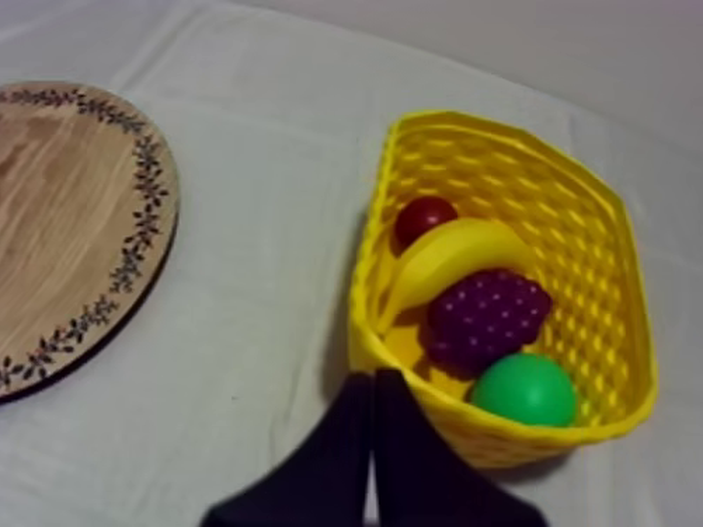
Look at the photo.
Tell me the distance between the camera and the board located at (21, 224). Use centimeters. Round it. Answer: 34
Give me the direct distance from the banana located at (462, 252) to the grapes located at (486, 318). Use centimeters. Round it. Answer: 5
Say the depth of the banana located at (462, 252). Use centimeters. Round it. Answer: 34
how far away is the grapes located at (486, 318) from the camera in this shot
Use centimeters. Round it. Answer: 33
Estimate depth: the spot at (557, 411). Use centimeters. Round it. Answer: 29
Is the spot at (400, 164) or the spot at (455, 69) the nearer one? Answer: spot at (400, 164)
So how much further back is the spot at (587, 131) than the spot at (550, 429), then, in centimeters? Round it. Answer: 34
